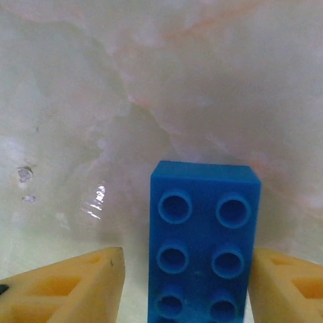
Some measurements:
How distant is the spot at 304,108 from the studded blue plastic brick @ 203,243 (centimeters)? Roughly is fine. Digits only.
6

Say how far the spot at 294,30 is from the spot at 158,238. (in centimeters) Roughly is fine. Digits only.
8

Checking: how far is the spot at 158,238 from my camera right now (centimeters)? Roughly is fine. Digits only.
8

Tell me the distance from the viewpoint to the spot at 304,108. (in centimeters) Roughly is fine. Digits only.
8

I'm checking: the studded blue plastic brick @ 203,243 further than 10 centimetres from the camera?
no

